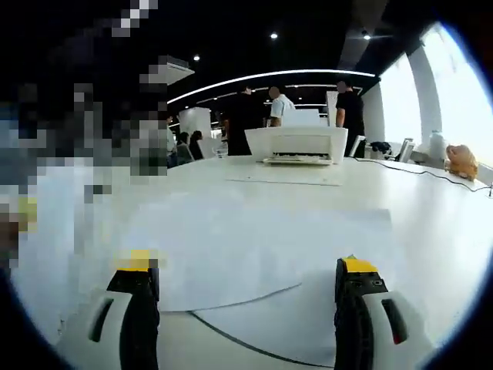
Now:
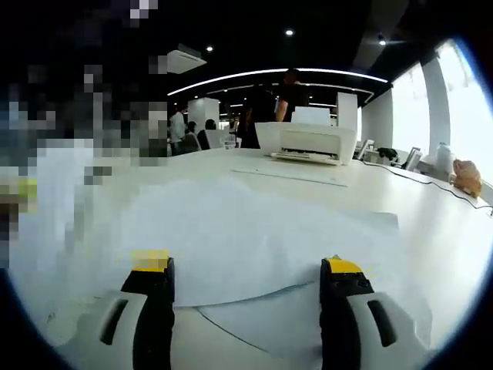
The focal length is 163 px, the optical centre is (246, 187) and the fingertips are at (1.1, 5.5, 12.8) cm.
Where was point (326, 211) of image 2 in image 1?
[318, 213]
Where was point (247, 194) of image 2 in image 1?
[240, 202]
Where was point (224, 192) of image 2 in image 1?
[217, 202]
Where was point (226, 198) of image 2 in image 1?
[219, 208]
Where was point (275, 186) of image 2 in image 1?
[267, 193]
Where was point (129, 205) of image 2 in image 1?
[126, 221]
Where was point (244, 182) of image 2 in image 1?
[236, 190]
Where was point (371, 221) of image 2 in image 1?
[364, 219]
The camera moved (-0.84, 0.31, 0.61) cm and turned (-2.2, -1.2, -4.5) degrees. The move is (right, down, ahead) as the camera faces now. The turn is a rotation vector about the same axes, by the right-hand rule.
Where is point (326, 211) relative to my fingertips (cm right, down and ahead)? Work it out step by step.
Same point in image 1: (318, 213)
Lens distortion: small
With the camera's turn undone = (318, 213) rotated by (2.2, 1.2, 4.5) degrees = (320, 213)
Parallax in x = 320 - 326 = -6 px, too small to triangulate
Estimated depth: about 20.6 cm
Right of the camera: about 11.2 cm
Down from the camera: about 3.3 cm
Offset = (right, down, depth) - fingertips = (11.2, 3.3, 20.6) - (1.1, 5.5, 12.8) = (10.1, -2.2, 7.8) cm
Between the fingers? no
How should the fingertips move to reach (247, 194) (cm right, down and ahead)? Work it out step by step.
Same point in image 1: (240, 202)
Lens distortion: small
With the camera's turn undone = (240, 202) rotated by (2.2, 1.2, 4.5) degrees = (243, 195)
Parallax in x = 243 - 247 = -4 px, too small to triangulate
Estimated depth: about 26.9 cm
Right of the camera = (x - centre x) * depth / focal length = (247 - 246) * 26.9 / 163 = 0.2 cm
Down from the camera = (y - centre y) * depth / focal length = (194 - 187) * 26.9 / 163 = 1.2 cm
Offset = (right, down, depth) - fingertips = (0.2, 1.2, 26.9) - (1.1, 5.5, 12.8) = (-0.9, -4.3, 14.1) cm
Between the fingers? no
